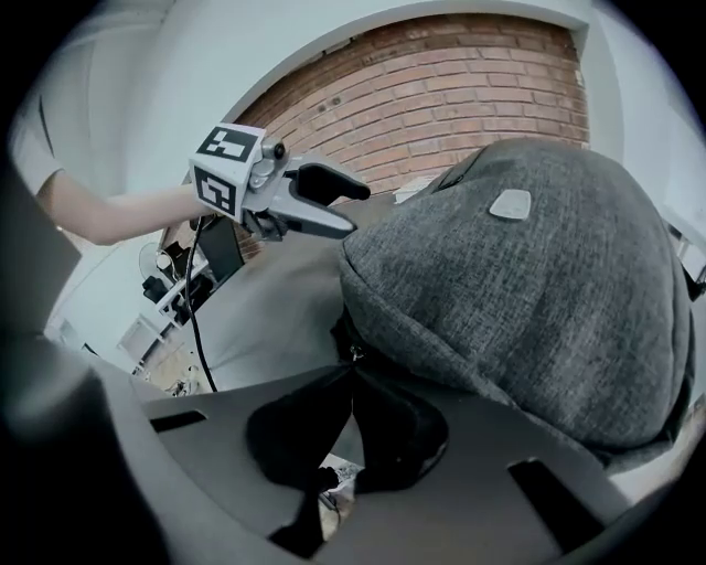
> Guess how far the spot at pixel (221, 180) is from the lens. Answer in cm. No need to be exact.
Around 11 centimetres
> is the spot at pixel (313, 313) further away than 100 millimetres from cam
Yes
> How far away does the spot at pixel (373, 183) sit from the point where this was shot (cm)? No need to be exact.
Around 67 centimetres
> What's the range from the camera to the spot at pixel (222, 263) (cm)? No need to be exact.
Around 111 centimetres
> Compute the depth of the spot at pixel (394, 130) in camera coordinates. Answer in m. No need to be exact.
Around 0.50 metres
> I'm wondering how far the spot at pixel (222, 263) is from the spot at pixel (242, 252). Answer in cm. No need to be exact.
Around 24 centimetres
